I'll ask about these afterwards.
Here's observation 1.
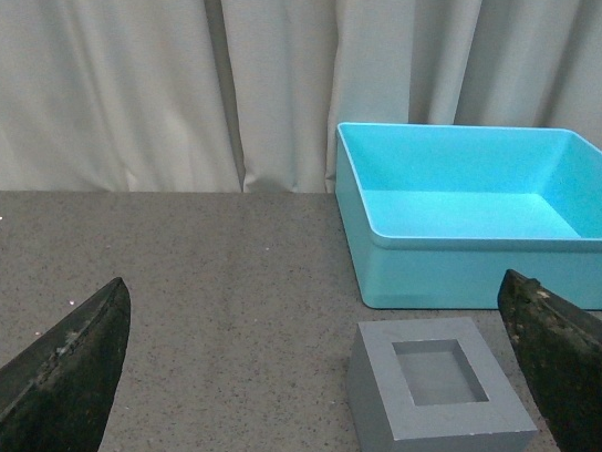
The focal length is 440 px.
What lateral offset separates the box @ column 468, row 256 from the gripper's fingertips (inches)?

Right by 6.8 in

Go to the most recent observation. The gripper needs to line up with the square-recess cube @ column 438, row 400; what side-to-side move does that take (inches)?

Right by 4.2 in

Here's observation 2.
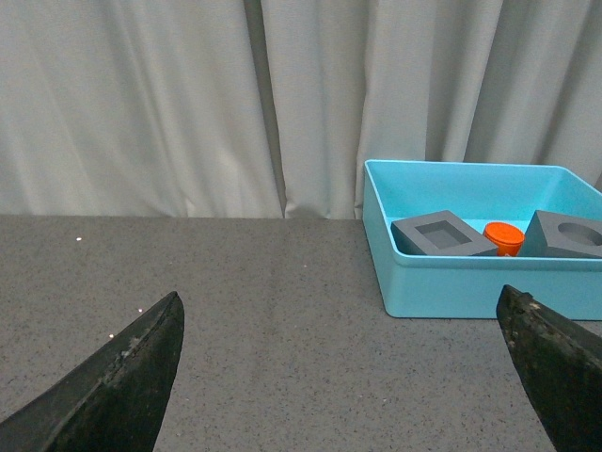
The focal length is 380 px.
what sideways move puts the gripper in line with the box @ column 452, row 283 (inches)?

Right by 6.1 in

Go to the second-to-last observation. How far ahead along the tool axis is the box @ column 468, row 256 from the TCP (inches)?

9.5 in

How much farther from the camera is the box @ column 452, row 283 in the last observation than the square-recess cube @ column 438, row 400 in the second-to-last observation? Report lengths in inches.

4.4 in

